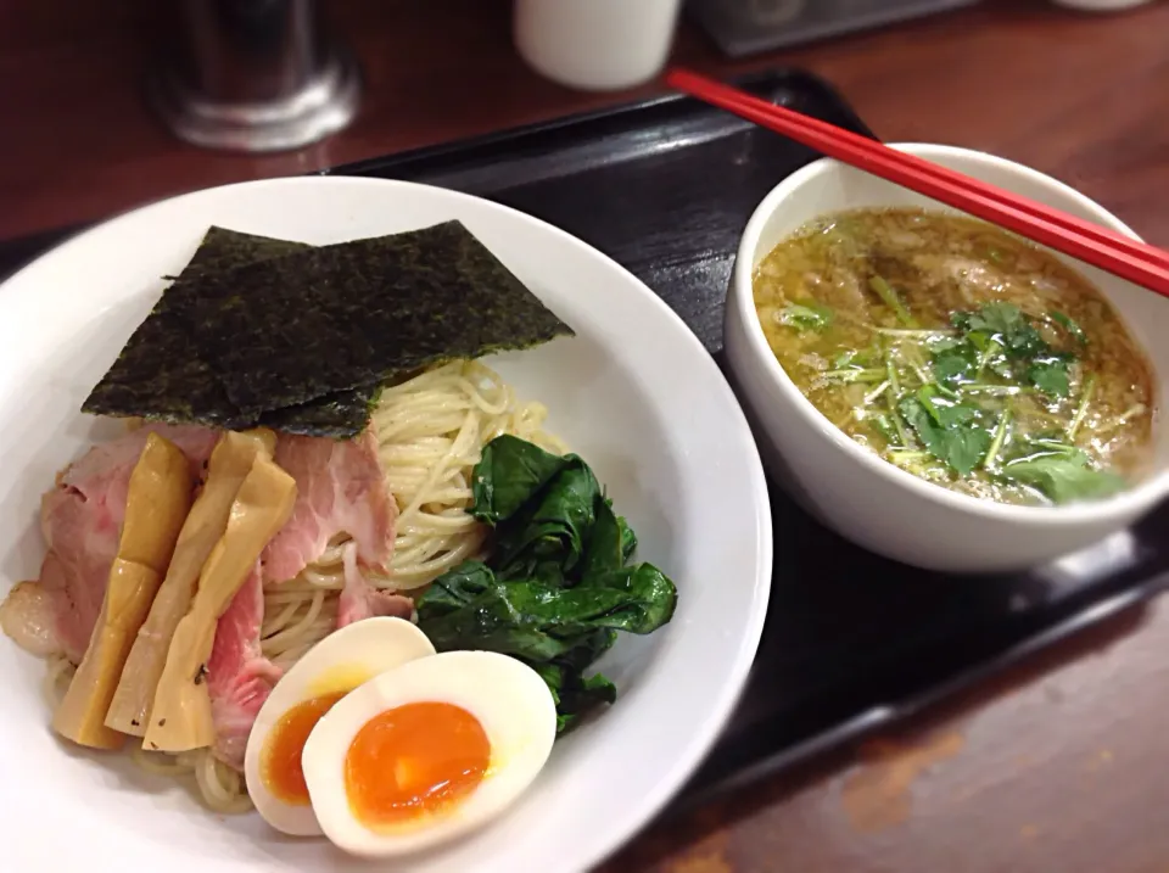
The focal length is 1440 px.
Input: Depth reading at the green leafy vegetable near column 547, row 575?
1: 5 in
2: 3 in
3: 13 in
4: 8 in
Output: 3: 13 in
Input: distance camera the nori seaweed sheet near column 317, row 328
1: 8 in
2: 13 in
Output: 2: 13 in
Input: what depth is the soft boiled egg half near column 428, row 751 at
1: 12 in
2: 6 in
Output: 1: 12 in
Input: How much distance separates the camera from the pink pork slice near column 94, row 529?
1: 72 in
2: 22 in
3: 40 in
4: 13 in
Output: 4: 13 in
